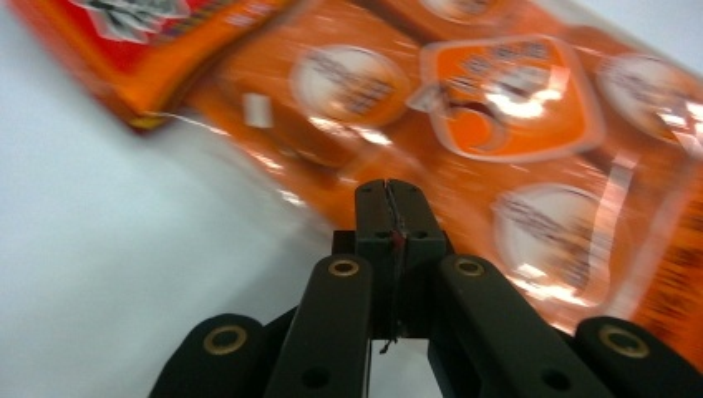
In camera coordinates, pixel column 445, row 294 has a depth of 0.07 m.
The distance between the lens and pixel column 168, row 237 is 0.11 m.
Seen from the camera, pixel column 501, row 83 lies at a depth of 0.12 m.
